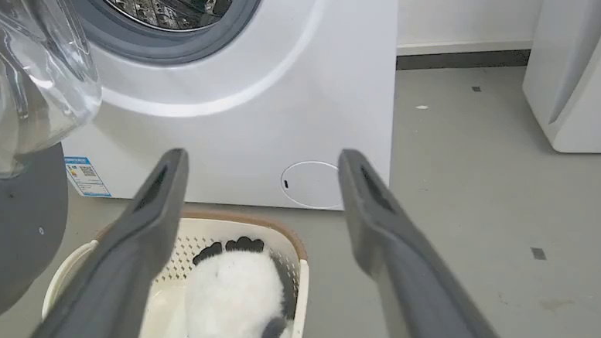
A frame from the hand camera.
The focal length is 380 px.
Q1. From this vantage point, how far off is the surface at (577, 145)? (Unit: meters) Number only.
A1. 0.722

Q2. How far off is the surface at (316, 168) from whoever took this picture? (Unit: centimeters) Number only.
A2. 60.0

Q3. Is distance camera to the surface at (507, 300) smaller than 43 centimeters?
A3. No.

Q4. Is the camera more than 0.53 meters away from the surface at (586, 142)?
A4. Yes.

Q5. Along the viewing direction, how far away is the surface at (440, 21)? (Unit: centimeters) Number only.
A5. 92.5

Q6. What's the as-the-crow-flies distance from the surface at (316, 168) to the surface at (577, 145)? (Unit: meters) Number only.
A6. 0.486

